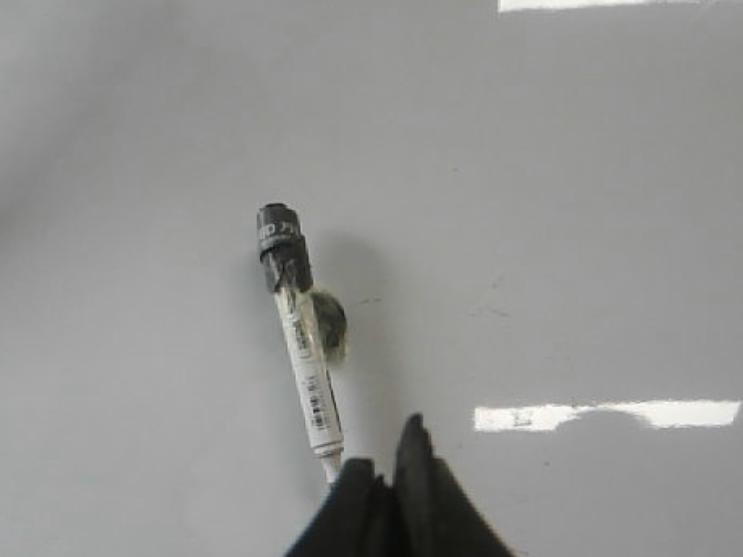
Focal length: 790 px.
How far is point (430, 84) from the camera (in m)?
0.397
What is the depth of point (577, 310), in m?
0.372
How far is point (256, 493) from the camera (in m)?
0.362
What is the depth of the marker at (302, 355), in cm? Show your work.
Physical size ~ 12.7 cm
Endpoints: (274, 203), (326, 479)
Size in pixels = sqrt((326 - 274)**2 + (479 - 203)**2) = 281 px
Distance from the camera = focal length * physical size / size in pixels = 790 * 12.7 / 281 = 35.7 cm
